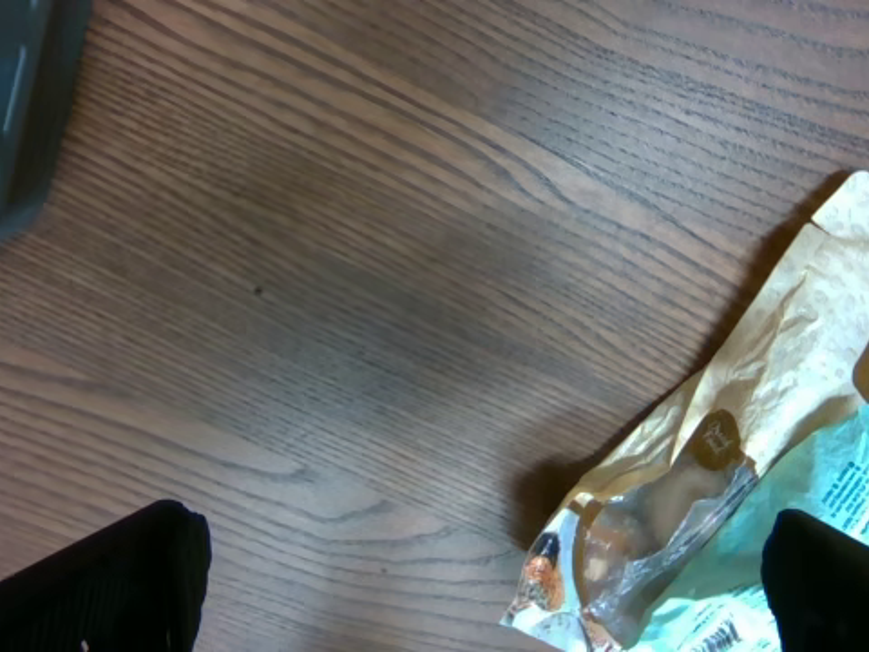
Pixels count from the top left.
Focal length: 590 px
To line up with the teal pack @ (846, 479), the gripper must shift right.
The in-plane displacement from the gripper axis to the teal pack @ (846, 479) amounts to 0.126 meters to the right and 0.061 meters down.
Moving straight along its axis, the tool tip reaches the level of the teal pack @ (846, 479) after 0.085 meters.
